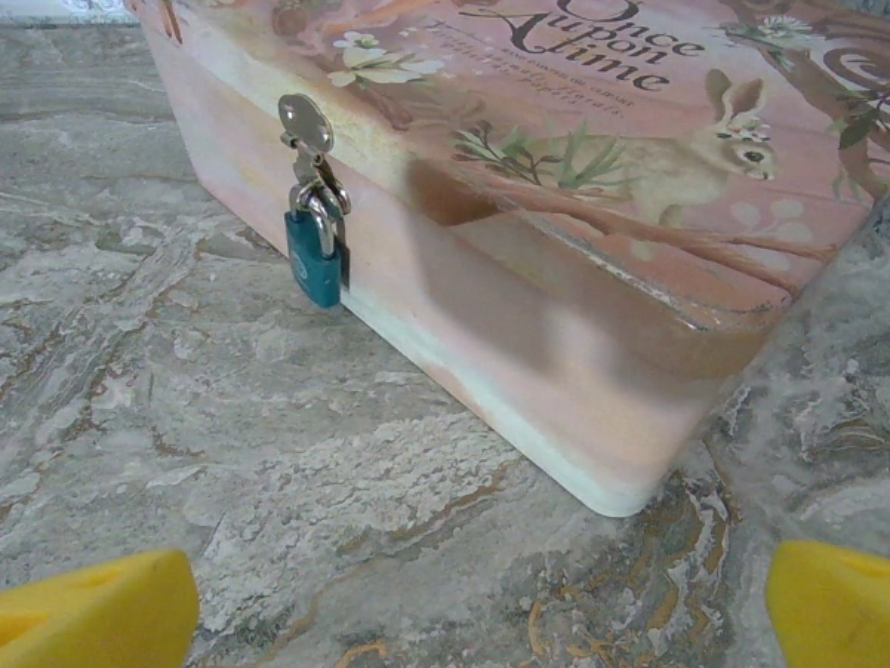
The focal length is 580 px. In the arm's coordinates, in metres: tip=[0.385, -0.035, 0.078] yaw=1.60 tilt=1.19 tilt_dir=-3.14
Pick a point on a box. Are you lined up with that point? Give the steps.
Box: pixel (591, 222)
Where the gripper would land if lowered vertically: (470, 666)
Gap right in the image ≈ 0.022 m
Gap up in the image ≈ 0.062 m
Image right, in the arm's axes = (cos(yaw), sin(yaw)) = (cos(1.60), sin(1.60)) = (-0.029, 1.000)
Image up, in the arm's axes = (-sin(yaw), cos(yaw)) = (-1.000, -0.029)
Move = gap right · image right + gap up · image up = 0.022 · (-0.029, 1.000) + 0.062 · (-1.000, -0.029) = (-0.063, 0.020) m
Goal = tip + move = (0.385, -0.035) + (-0.063, 0.020) = (0.322, -0.015) m
Distance to move = √((-0.063)² + 0.020²) = 0.066 m
Lined up (within 0.02 m)? 0.066 ≥ 0.02, so no
